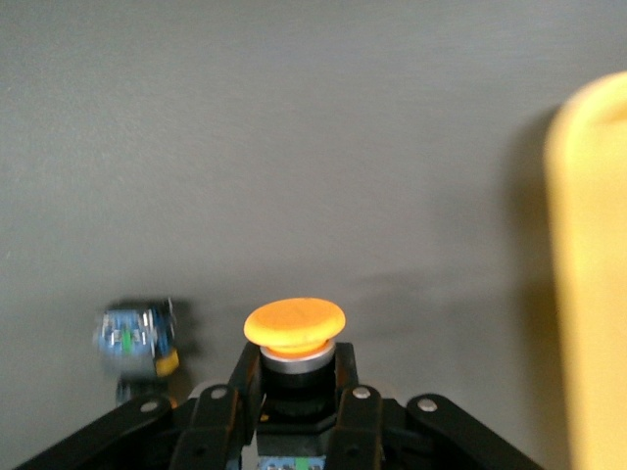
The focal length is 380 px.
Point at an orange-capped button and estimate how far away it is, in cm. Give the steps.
Position in the image: (292, 327)
Endpoints: (244, 327), (343, 327)
Apparent size = 343 - 244 = 99 px
Actual size ~ 3.7 cm
Distance from the camera = focal length * actual size / apparent size = 380 * 3.7 / 99 = 14.2 cm
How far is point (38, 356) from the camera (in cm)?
25.3
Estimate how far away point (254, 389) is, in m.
0.135
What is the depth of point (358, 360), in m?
0.245
